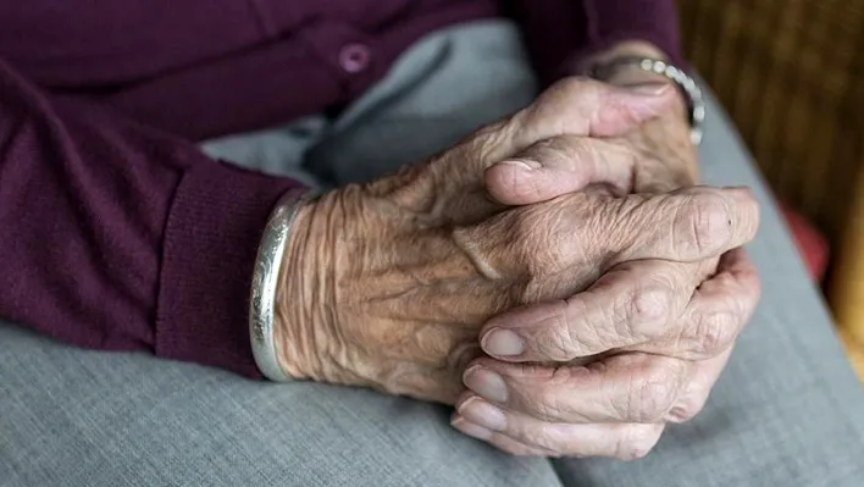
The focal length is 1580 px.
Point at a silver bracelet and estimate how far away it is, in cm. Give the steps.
Position in the image: (271, 282)
Edges: (261, 372), (288, 192)
Span in the image = √((288 - 261)² + (372 - 192)²) = 182 px
Physical span ≈ 6.6 cm
Distance from the camera = focal length · physical span / span in the image = 1580 · 6.6 / 182 = 57.3 cm
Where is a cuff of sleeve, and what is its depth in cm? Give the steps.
Position in the image: (214, 264)
Edges: (197, 361), (228, 166)
Span in the image = √((228 - 197)² + (361 - 166)²) = 197 px
Physical span ≈ 7.2 cm
Distance from the camera = focal length · physical span / span in the image = 1580 · 7.2 / 197 = 57.7 cm
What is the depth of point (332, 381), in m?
0.584
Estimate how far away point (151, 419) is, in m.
0.558
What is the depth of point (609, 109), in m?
0.603
